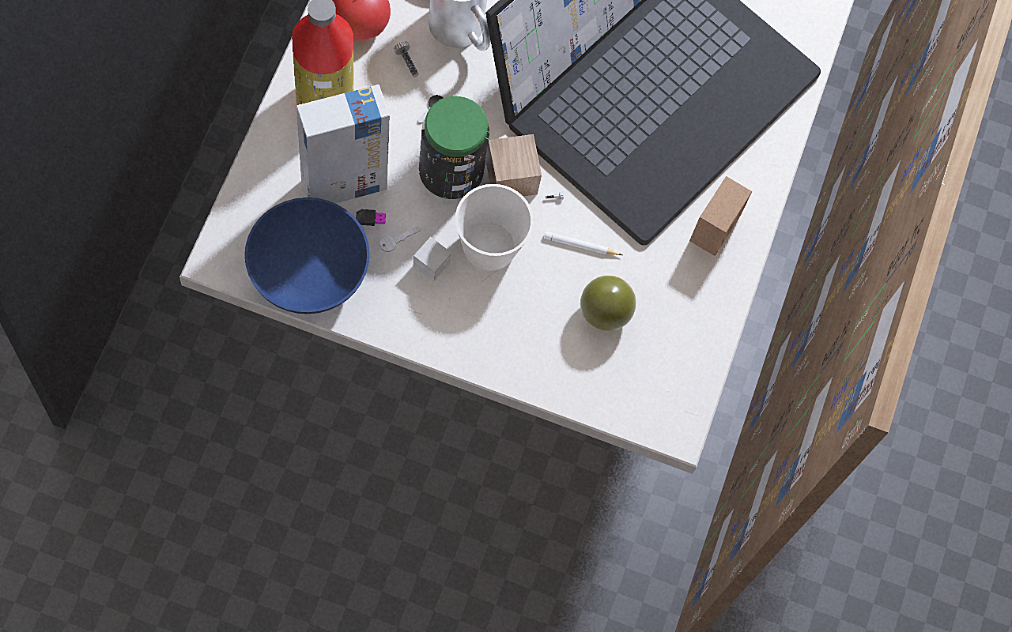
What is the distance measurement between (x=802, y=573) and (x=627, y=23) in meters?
1.092

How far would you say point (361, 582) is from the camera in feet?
9.445

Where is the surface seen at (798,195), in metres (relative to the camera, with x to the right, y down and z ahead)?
(0.507, -0.208, 3.175)

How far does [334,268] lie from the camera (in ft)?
6.894

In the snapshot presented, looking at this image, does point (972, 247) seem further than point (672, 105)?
Yes

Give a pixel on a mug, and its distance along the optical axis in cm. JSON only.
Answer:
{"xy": [459, 23], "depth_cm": 216.4}

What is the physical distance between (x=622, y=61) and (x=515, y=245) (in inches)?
10.89

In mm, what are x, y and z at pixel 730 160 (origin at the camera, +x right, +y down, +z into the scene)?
(266, -184, 2180)

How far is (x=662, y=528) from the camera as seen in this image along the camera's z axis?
2946 mm

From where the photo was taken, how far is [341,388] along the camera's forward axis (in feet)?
9.807

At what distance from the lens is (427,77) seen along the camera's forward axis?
7.223 feet

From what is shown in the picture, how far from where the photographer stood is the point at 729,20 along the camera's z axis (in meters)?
2.247

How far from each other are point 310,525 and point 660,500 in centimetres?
56.3

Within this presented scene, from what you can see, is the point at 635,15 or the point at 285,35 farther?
the point at 285,35

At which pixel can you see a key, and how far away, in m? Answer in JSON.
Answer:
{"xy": [394, 241], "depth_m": 2.120}

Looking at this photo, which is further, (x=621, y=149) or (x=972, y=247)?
(x=972, y=247)

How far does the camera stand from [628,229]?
84.23 inches

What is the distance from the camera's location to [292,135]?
216.1cm

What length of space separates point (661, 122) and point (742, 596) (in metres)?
1.012
